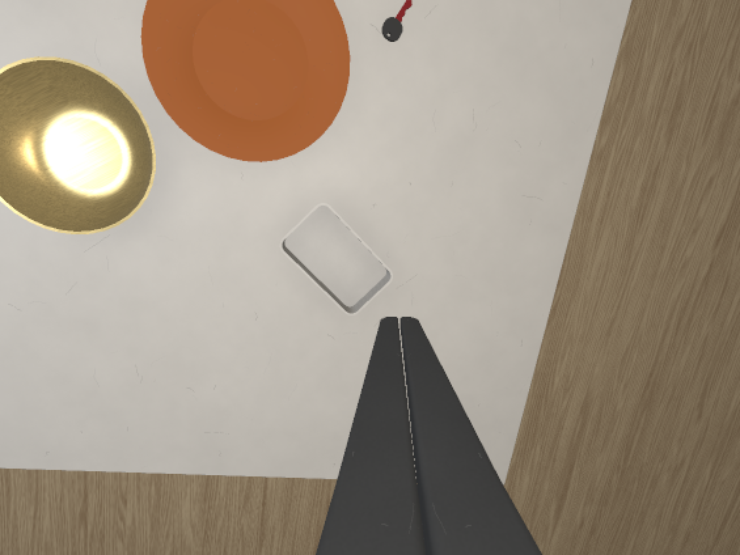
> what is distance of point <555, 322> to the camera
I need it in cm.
119.3 centimetres
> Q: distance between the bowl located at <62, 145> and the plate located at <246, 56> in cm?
21.5 centimetres
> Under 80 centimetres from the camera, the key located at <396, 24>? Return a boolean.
True
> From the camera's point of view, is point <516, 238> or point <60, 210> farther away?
Point <516, 238>
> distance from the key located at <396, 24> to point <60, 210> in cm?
41.2 centimetres
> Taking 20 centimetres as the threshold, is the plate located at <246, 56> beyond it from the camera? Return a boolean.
True
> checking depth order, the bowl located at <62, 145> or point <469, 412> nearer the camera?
The bowl located at <62, 145>
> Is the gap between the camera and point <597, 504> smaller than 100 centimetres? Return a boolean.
False
